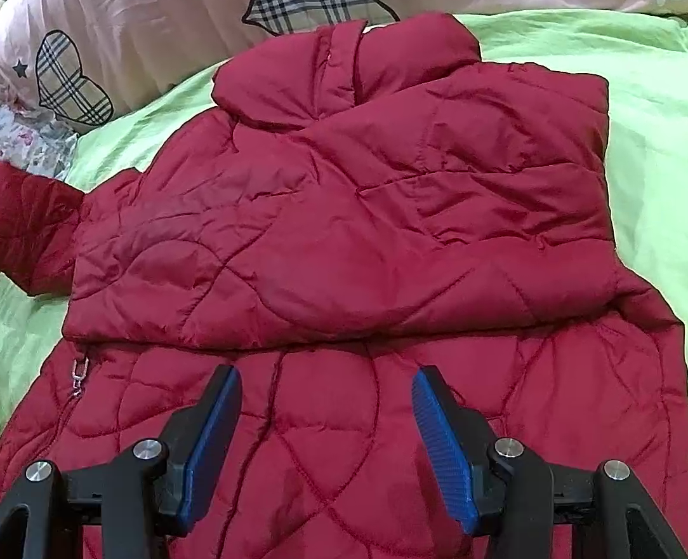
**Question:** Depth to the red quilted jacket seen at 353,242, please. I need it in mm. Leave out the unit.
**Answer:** 207

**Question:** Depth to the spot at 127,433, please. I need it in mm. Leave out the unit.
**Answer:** 205

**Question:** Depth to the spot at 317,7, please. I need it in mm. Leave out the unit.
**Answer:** 361

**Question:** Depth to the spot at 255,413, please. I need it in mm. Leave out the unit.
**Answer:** 192

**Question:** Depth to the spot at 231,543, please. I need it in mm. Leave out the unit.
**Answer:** 148

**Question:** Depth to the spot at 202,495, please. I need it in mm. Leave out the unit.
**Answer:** 69

